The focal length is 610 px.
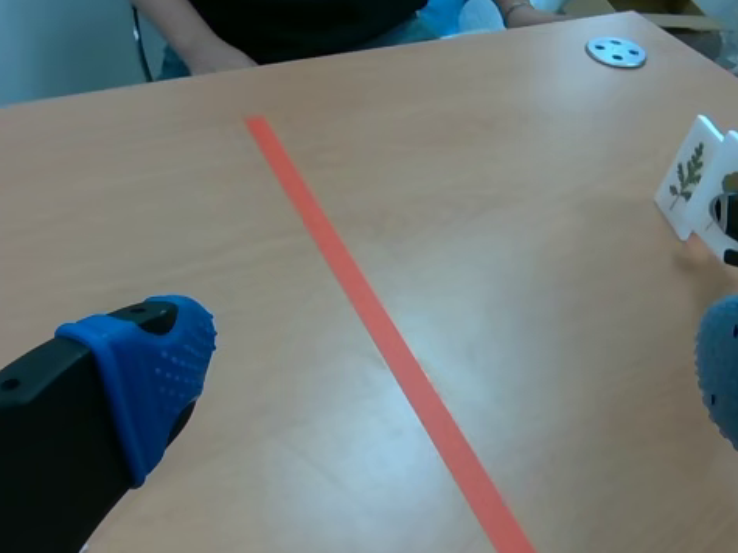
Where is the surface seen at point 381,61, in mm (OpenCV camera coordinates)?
(14, -230, 661)

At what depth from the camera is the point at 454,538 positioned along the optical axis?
332 millimetres

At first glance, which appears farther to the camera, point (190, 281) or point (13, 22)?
point (13, 22)

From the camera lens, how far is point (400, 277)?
1.503 ft

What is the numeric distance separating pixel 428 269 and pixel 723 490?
9.64 inches

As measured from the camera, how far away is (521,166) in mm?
554

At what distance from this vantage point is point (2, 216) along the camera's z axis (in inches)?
18.91

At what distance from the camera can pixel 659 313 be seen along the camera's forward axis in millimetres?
446

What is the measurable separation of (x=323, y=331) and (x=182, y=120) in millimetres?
273

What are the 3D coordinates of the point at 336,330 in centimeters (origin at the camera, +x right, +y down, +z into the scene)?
(-2.2, 3.7, 42.3)

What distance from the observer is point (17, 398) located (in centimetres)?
7.3

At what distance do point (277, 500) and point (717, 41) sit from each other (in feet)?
7.71

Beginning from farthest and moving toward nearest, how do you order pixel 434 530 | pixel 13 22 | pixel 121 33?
pixel 121 33
pixel 13 22
pixel 434 530

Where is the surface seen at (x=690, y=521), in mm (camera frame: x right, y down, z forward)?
(189, 144, 341)

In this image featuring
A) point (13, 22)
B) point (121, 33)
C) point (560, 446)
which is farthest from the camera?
point (121, 33)

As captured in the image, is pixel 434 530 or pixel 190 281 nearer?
pixel 434 530

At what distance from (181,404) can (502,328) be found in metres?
0.35

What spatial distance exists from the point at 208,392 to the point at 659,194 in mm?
418

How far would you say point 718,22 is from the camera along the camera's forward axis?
2.24 meters

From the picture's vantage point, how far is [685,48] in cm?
74.6

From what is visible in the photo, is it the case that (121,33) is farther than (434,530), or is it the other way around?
(121,33)

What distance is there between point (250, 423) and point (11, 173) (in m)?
0.31

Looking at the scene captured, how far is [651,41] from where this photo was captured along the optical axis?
2.459 feet
